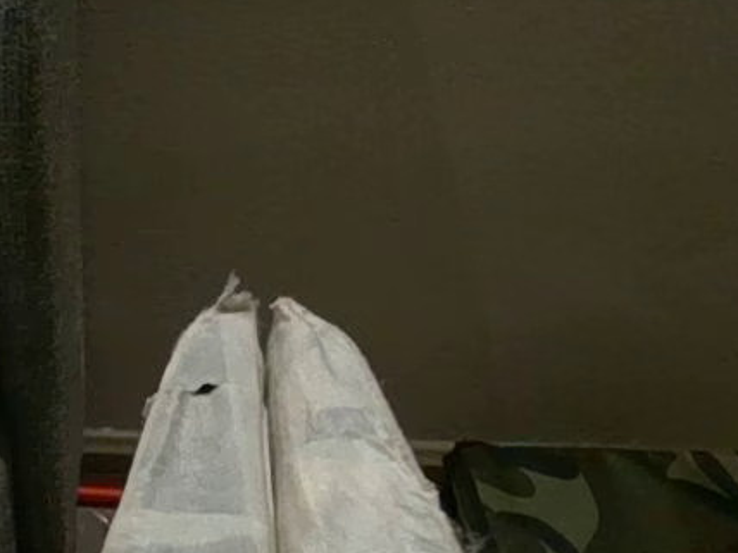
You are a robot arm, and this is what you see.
* **the surface at 509,2 distance from lens:** 82.8 centimeters
* **camera depth of the surface at 509,400:** 102.9 centimeters
* **the surface at 466,35 z distance from camera:** 83.7 centimeters
* **measured depth of the surface at 544,424:** 104.7 centimeters
* **the surface at 252,192 distance from viewpoint:** 88.0 centimeters
